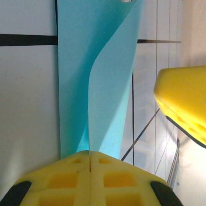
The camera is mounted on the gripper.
How far ahead along the tool axis is the paper @ 93,76 from the TCP?
0.031 meters

Calculate the gripper-frame translation, excluding approach, that aligns the gripper with the paper @ 93,76.
Right: 0.003 meters, then up: 0.033 meters

